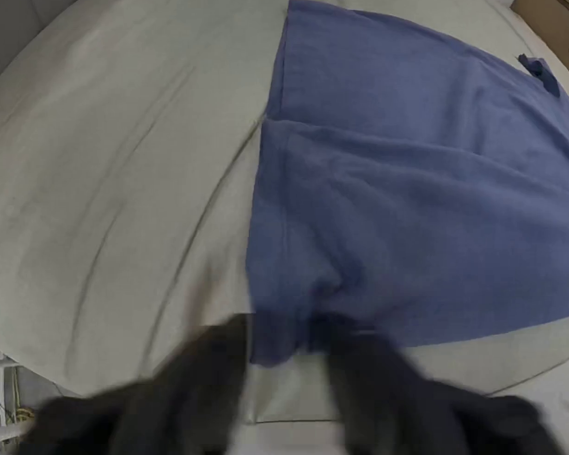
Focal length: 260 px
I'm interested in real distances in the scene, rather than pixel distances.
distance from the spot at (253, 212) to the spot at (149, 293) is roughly 0.075 metres
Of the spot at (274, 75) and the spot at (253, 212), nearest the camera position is the spot at (253, 212).
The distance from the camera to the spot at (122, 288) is 0.128 metres.
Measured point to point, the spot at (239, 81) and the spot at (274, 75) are 0.030 metres apart.
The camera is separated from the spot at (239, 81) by 0.189 metres.
